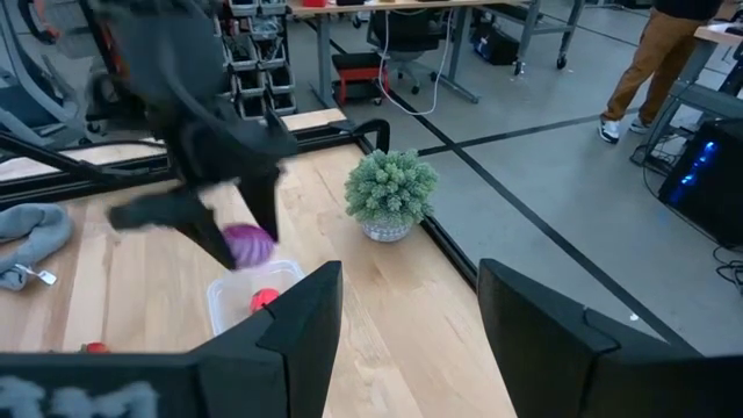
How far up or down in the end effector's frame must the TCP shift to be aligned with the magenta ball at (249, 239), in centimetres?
Shift 9.9 cm down.
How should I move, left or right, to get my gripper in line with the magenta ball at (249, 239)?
Left for the magenta ball at (249, 239).
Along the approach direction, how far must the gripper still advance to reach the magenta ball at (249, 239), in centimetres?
About 23.8 cm along the axis.
